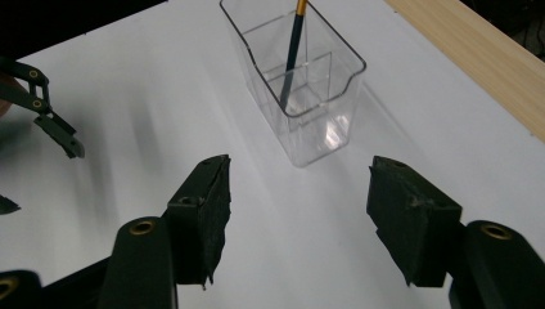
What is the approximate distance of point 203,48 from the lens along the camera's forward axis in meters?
0.351

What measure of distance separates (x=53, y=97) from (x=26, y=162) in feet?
0.295

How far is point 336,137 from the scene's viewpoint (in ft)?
0.801

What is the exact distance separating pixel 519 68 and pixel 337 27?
211 millimetres

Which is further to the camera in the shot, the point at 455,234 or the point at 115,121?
the point at 115,121

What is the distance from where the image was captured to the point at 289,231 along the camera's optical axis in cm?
23.8

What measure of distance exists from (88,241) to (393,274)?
0.881 ft

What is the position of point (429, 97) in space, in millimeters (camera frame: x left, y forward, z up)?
(-161, 282, 59)

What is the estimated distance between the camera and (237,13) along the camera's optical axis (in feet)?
0.782

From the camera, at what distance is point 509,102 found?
0.297 meters

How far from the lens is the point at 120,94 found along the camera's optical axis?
33.3 centimetres

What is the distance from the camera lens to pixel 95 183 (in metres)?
0.284

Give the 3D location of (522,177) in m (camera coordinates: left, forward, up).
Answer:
(-0.214, 0.236, -0.018)

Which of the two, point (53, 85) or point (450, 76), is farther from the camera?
point (53, 85)

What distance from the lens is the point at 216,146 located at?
0.285 metres

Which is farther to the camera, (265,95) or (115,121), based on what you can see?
(115,121)

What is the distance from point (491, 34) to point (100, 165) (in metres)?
0.479

